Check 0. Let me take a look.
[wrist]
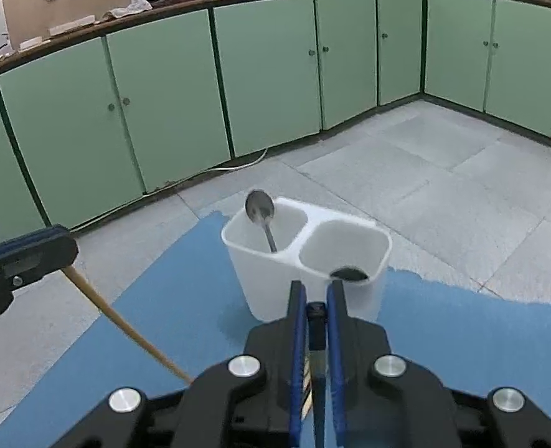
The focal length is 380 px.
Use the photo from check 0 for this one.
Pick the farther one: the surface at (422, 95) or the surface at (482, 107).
My answer is the surface at (422, 95).

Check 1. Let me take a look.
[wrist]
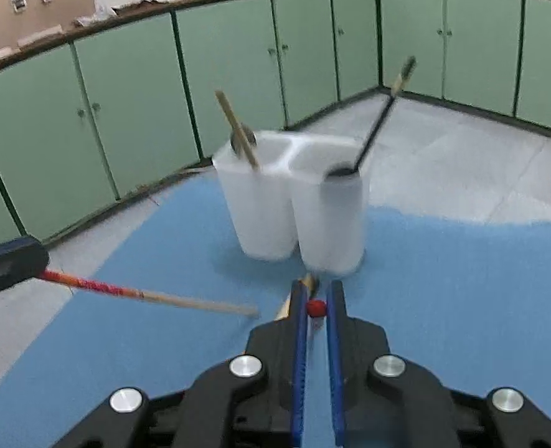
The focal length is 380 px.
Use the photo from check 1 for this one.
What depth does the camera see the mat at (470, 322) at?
Approximately 31 cm.

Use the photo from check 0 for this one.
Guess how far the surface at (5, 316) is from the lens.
That's 113 cm.

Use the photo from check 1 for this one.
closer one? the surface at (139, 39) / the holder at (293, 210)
It's the holder at (293, 210).

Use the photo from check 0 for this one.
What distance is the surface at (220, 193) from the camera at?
161 cm or so.

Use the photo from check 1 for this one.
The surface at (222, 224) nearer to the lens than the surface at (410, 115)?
Yes.

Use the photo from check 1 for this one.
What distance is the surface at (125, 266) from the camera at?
That's 45 cm.

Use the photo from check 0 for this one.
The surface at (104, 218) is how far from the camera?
Estimated at 152 cm.

